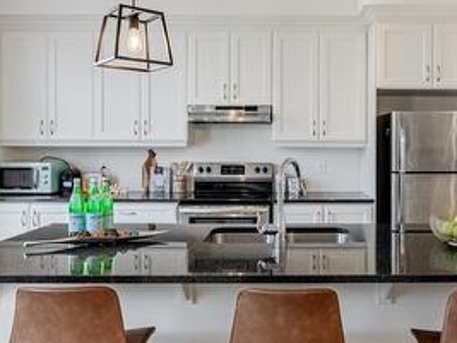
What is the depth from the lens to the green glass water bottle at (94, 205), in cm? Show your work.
Edges: (94, 182), (94, 234)
True size across the view ≈ 24.2 cm
Size in the image = 234 - 182 = 52 px
Focal length ≈ 530 px
Distance = focal length × true size / size in the image = 530 × 24.2 / 52 = 246.7 cm
